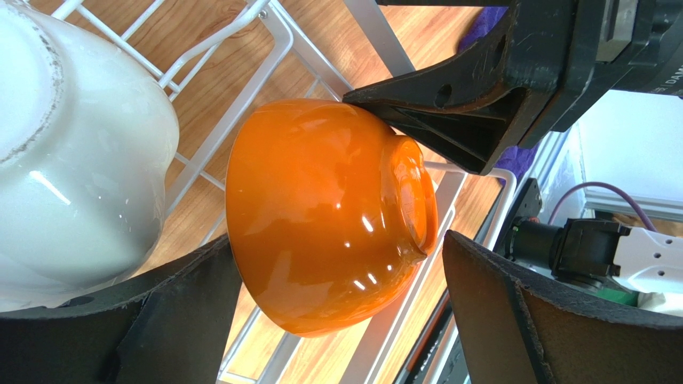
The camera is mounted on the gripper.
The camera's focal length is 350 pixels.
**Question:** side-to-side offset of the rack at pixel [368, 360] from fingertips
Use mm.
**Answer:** 13 millimeters right, approximately.

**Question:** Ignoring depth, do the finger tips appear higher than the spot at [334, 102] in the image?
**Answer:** No.

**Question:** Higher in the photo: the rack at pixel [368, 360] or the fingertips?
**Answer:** The fingertips are higher in the photo.

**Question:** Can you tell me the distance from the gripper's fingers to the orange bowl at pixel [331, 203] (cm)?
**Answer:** approx 3.3 centimeters

